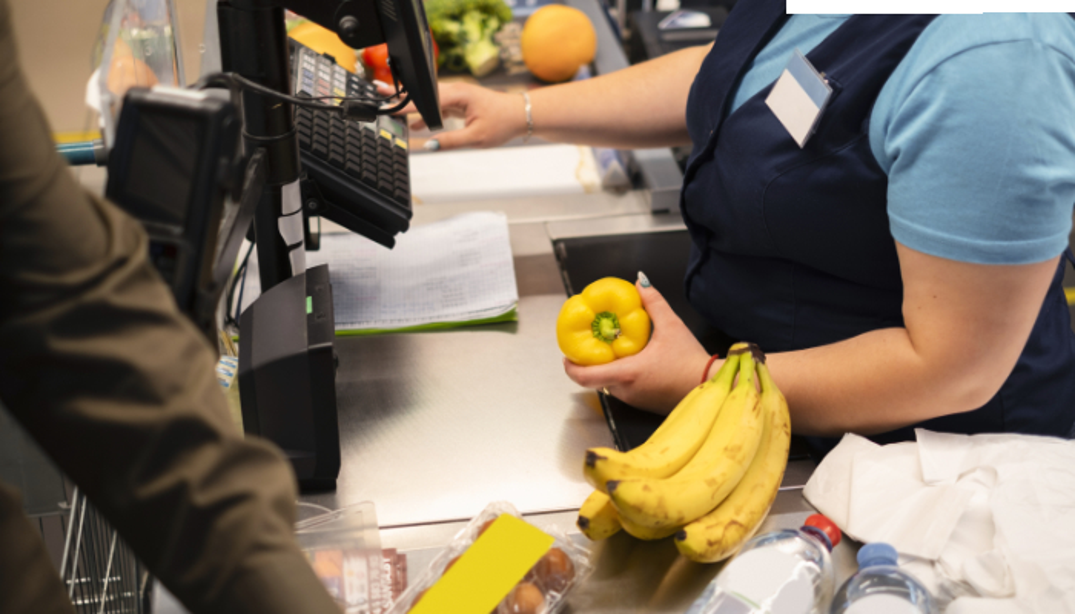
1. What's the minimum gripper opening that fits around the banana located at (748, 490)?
~3.1 cm
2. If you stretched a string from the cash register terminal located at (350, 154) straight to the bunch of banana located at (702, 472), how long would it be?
~49.4 cm
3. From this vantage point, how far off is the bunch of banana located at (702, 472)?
~99.3 cm
